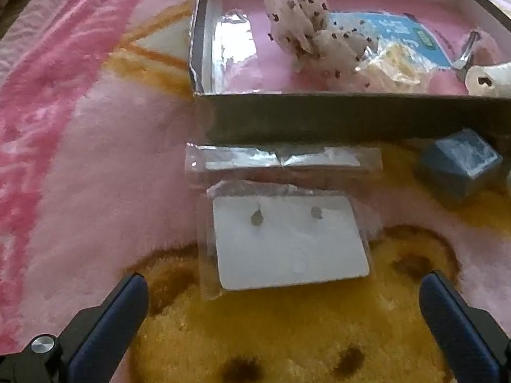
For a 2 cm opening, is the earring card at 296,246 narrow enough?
no
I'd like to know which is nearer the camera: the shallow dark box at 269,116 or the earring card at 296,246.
The earring card, I think.
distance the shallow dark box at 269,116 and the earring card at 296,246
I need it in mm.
Best guess: 65 mm.
